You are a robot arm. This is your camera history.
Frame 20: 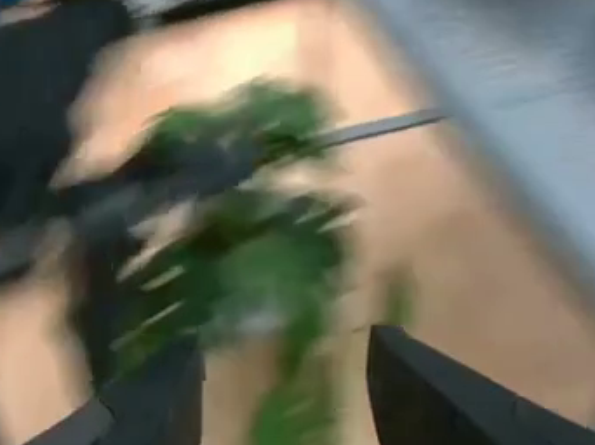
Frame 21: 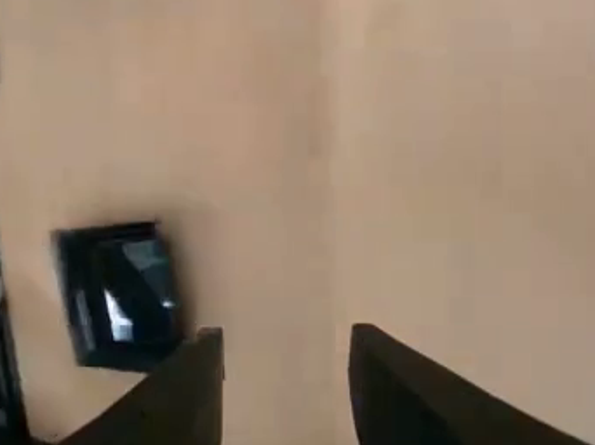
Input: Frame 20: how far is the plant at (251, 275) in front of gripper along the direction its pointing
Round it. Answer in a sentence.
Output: The along-axis distance from the fingertips to the plant at (251, 275) works out to 13 cm.
